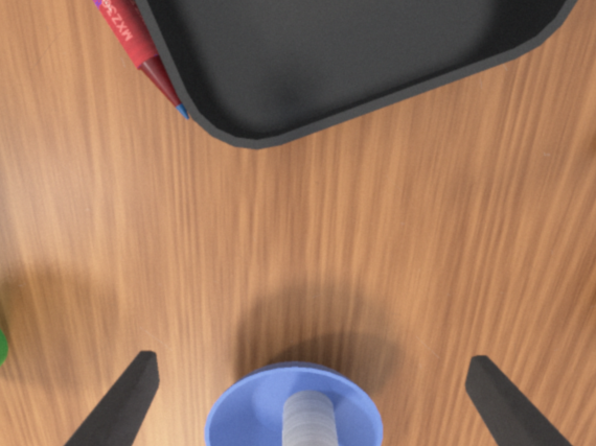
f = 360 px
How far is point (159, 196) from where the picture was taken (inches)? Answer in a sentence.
Along the camera's viewing axis, point (159, 196) is 8.6 in out.
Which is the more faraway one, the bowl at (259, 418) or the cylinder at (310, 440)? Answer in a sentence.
Of the two, the bowl at (259, 418) and the cylinder at (310, 440), the farther is the bowl.
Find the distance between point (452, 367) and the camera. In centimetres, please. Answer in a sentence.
Along the camera's viewing axis, point (452, 367) is 26.3 cm out.
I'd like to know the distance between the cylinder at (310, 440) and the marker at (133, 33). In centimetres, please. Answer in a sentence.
Measured point to point, the cylinder at (310, 440) and the marker at (133, 33) are 24.8 cm apart.
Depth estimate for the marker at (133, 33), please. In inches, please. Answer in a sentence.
Relative to the camera, the marker at (133, 33) sits at a depth of 6.8 in.
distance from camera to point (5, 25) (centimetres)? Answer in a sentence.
Measured from the camera, point (5, 25) is 18.7 cm away.
